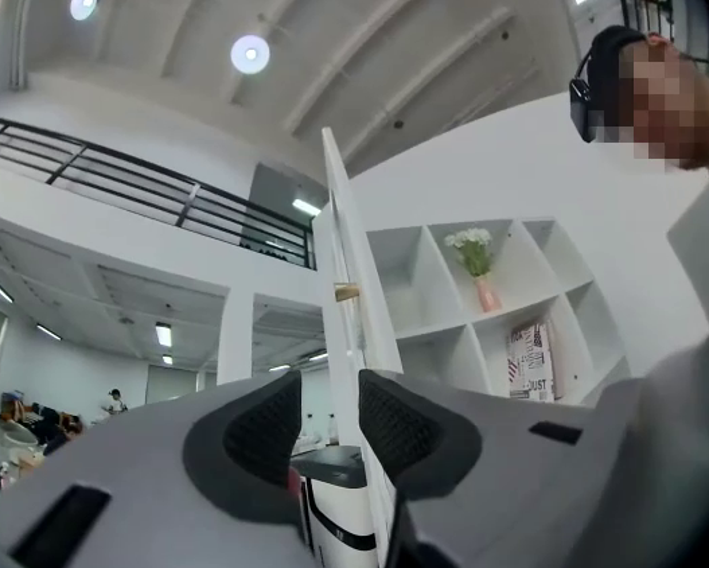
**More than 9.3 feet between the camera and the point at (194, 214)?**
No.

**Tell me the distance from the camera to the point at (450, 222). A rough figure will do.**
The point at (450, 222) appears at a camera distance of 2 feet.

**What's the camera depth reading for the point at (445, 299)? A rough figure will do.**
The point at (445, 299) has a depth from the camera of 2 feet.

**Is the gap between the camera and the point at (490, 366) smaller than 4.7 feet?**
Yes.

